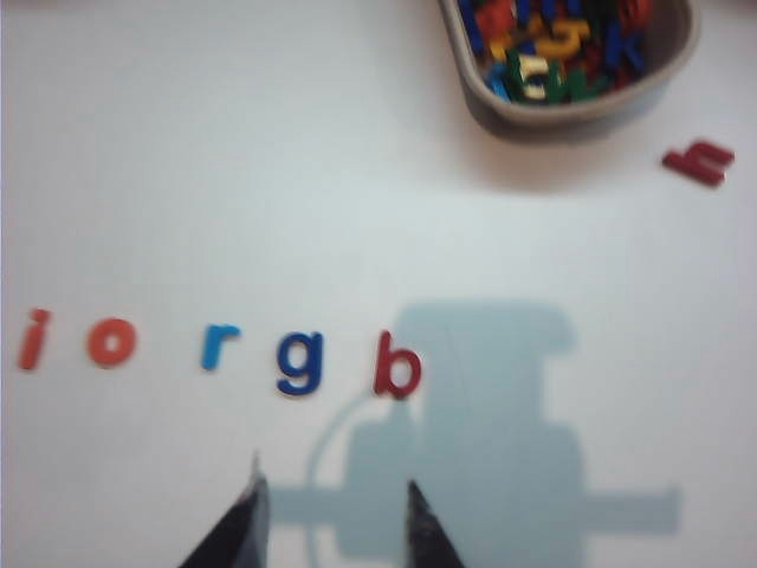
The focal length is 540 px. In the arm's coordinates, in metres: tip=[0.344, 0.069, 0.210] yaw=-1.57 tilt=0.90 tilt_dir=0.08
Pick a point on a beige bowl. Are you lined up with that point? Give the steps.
Beige bowl: pixel (671, 36)
Going straight down, the gripper lands at: (405, 481)
Offset right in the picture ≈ 0.136 m
Offset up in the picture ≈ 0.212 m
Picture right, in the arm's axes = (cos(yaw), sin(yaw)) = (cos(-1.57), sin(-1.57)) = (0.001, -1.000)
Picture up, in the arm's axes = (-sin(yaw), cos(yaw)) = (1.000, 0.001)
Move = offset right · picture right + offset up · picture up = 0.136 · (0.001, -1.000) + 0.212 · (1.000, 0.001) = (0.212, -0.136) m
Target = tip + move = (0.344, 0.069) + (0.212, -0.136) = (0.556, -0.067) m
Distance to move = √(0.212² + (-0.136)²) = 0.252 m
Lined up (within 0.02 m)? 0.252 ≥ 0.02, so no
